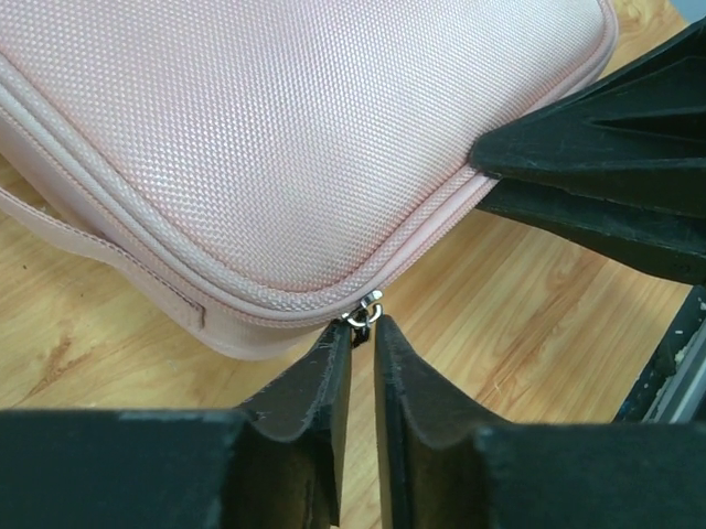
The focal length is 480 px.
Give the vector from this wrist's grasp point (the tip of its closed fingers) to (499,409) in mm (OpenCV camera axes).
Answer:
(70, 53, 85)

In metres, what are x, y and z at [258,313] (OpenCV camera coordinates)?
(-0.024, 0.013, 0.125)

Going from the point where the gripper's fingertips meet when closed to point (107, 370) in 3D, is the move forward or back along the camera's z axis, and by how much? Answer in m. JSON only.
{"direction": "forward", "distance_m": 0.037}

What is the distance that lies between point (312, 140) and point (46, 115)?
6.6cm

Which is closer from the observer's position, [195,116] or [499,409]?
[195,116]

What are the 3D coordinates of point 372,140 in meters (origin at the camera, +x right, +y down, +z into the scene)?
(0.006, -0.037, 0.144)

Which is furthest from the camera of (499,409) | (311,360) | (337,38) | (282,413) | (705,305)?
(705,305)

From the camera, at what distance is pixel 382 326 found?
128 mm

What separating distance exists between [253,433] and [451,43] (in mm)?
163

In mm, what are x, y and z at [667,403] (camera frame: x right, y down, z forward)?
(195, 86, 286)

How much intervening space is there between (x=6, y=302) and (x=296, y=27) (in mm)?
147

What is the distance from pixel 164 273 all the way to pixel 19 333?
3.84 inches

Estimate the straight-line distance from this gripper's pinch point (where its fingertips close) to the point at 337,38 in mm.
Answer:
91

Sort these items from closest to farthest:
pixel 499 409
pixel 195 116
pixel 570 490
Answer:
pixel 570 490, pixel 195 116, pixel 499 409

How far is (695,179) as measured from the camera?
121mm

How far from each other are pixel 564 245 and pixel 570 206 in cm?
13.2

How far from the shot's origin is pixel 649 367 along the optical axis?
0.942 ft

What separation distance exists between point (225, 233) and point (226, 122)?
0.031 meters

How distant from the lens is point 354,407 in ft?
0.696

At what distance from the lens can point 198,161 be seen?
0.126 meters

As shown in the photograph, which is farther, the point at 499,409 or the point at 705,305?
the point at 705,305

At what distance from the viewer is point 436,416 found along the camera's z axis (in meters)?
0.074

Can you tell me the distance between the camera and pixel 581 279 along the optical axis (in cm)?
27.7

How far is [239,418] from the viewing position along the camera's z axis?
3.5 cm

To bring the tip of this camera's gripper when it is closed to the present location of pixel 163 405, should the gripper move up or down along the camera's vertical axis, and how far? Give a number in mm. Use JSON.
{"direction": "down", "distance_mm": 36}

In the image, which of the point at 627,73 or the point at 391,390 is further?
the point at 627,73

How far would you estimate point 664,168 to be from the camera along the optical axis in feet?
0.405
